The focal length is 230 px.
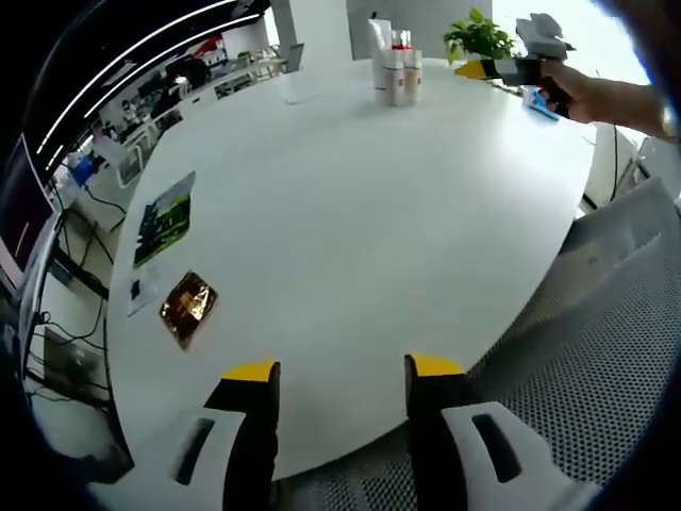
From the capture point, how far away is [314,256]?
0.185m

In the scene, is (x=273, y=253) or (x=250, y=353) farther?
(x=273, y=253)

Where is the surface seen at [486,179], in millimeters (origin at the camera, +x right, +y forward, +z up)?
(171, 222, 92)

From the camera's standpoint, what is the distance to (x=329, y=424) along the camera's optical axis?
114 mm

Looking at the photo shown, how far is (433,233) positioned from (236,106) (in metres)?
0.689

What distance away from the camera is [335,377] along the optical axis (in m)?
0.131

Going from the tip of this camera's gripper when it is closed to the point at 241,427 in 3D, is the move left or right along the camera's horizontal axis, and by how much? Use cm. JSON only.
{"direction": "left", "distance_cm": 3.0}

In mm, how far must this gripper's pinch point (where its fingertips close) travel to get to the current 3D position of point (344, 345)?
21

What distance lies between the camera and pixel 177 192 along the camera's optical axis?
281mm

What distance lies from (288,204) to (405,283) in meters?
0.140

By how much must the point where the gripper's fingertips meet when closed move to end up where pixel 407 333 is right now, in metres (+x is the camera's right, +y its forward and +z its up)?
(0.045, 0.018, -0.003)

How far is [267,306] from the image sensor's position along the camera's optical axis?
0.164m

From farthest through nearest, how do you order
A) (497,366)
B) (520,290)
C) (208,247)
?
(208,247), (520,290), (497,366)

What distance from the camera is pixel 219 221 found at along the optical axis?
0.225m

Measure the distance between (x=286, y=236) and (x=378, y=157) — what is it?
0.152 meters

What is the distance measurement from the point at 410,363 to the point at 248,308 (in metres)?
0.128

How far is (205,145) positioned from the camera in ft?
1.228

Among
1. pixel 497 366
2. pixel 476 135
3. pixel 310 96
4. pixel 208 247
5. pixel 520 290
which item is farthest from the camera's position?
pixel 310 96

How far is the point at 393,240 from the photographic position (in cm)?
18.6

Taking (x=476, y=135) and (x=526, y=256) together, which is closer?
(x=526, y=256)

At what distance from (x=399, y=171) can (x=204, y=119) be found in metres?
0.691

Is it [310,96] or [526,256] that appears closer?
[526,256]

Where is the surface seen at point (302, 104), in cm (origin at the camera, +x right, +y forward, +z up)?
(-9.4, 41.8, 33.7)

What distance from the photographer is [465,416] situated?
0.167 feet

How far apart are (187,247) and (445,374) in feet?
0.858

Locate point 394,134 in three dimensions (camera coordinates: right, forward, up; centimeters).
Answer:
(7.2, 29.1, 17.6)

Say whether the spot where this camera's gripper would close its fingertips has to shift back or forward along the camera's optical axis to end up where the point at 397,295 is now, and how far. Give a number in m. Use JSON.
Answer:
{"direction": "forward", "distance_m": 0.035}
